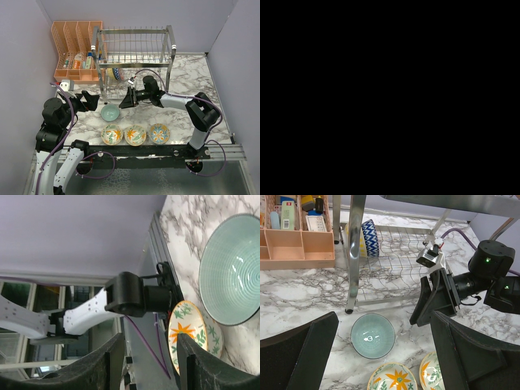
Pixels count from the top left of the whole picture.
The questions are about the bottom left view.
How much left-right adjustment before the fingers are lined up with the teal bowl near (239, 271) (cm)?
Roughly 10.8cm right.

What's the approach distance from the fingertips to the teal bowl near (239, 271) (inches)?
4.5in.

